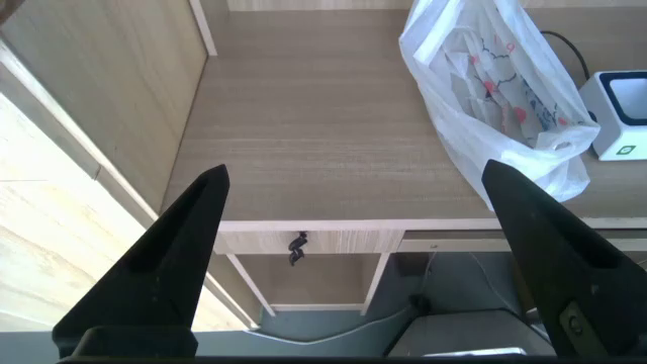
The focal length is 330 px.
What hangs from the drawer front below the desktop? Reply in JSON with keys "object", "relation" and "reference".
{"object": "keys", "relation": "hanging from", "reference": "drawer front"}
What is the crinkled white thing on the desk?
It is a white plastic bag.
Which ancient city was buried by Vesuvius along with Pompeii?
Herculaneum was also buried when Vesuvius erupted in 79 AD.
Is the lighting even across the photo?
No, the left side is much brighter than the rest.
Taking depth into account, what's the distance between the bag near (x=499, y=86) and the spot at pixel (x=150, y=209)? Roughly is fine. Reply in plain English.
The spot at pixel (x=150, y=209) lies at a distance from the bag near (x=499, y=86) of about 20 inches.
